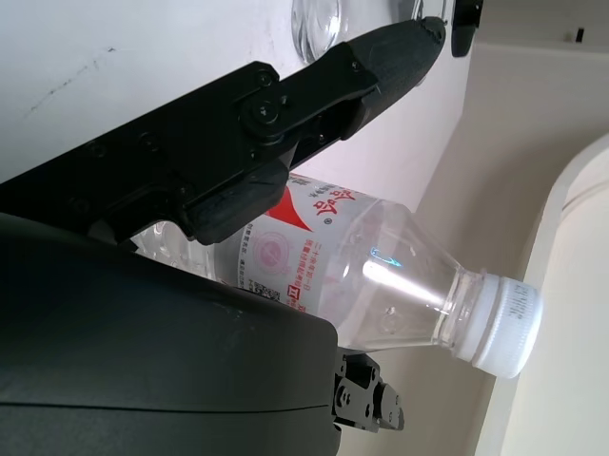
- Next, the distance between the surface at (x=160, y=30) and the surface at (x=203, y=15).
- 1.1 inches
- Next, the distance between the surface at (x=489, y=123) and the surface at (x=372, y=169).
- 25.7 inches
- Next, the distance between the surface at (x=571, y=108) and the surface at (x=202, y=38).
- 42.8 inches
- Distance of the surface at (x=571, y=108) from the lens?
- 37.9 inches
